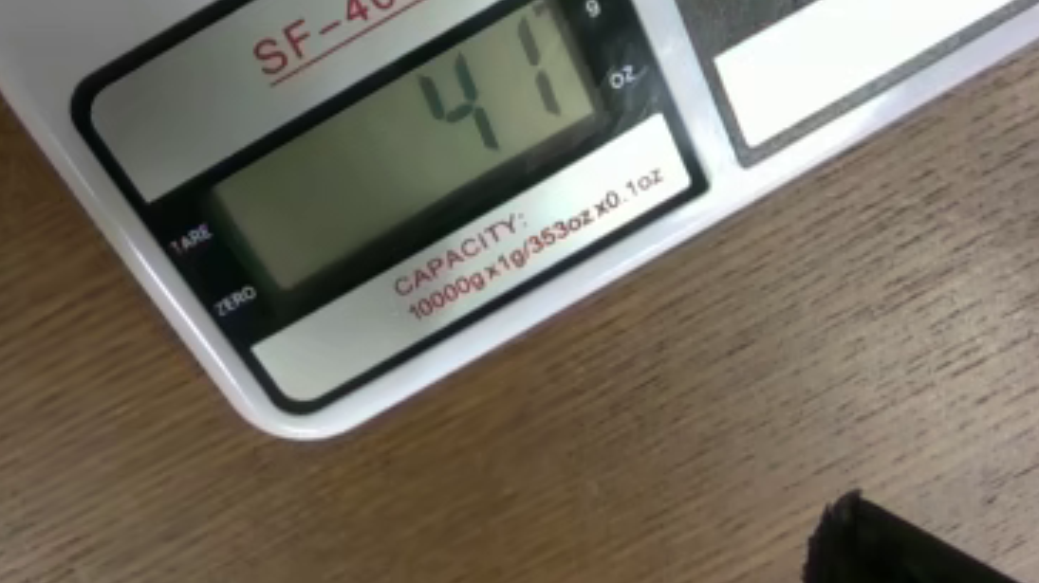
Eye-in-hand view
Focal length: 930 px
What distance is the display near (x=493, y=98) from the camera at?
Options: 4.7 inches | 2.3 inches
4.7 inches

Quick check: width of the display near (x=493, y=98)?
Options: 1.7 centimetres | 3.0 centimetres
1.7 centimetres

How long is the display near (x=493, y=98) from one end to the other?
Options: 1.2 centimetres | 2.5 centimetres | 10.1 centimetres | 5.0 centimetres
5.0 centimetres

